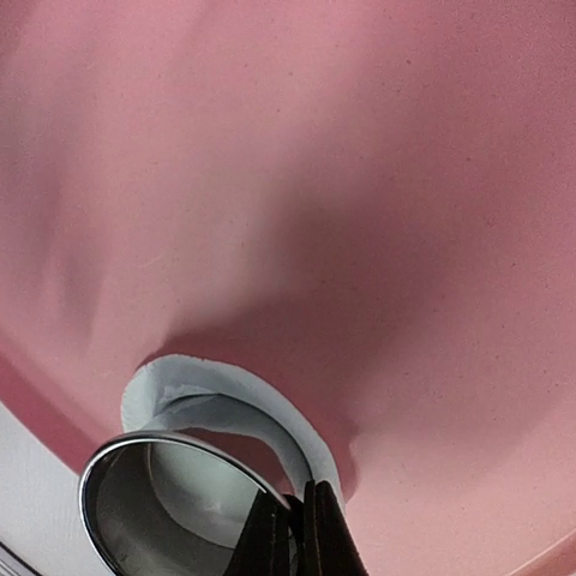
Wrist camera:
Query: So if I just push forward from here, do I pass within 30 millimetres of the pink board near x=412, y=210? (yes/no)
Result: No.
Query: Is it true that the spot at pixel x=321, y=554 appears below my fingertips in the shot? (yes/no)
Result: Yes.
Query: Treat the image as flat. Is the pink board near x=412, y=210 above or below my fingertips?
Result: In the image, the pink board near x=412, y=210 is above the fingertips.
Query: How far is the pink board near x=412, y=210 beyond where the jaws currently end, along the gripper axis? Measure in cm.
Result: I'd say 3 centimetres.
